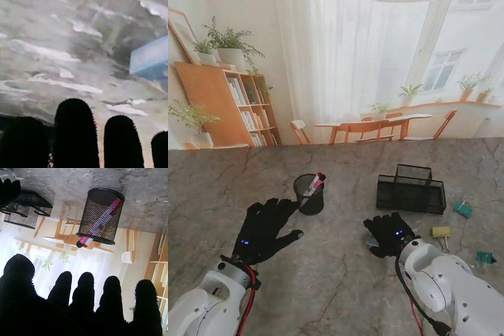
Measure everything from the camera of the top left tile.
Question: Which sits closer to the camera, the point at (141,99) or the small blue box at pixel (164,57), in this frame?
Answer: small blue box at pixel (164,57)

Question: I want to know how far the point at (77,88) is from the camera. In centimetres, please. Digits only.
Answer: 15.2

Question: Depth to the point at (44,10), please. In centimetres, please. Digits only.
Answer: 10.0

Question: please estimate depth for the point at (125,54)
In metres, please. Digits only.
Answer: 0.117

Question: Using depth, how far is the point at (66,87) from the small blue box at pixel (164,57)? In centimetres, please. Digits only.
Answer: 6.5

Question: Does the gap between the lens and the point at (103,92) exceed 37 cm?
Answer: no

